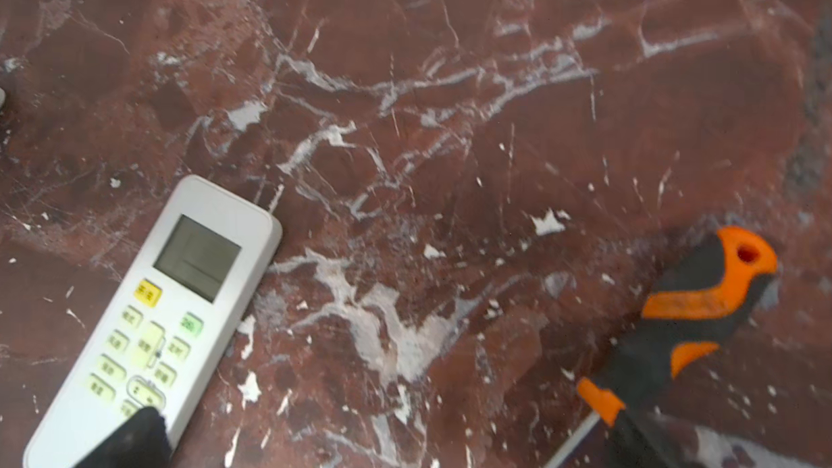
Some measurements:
In the gripper's forward direction, the gap from the tips to the orange-handled screwdriver at (706, 293) measures 5.6 centimetres.
The white plastic remote control at (166, 327) is located 13.6 centimetres from the end effector's fingertips.
To line the gripper up with the orange-handled screwdriver at (706, 293), it needs to move 11.0 centimetres to the right.
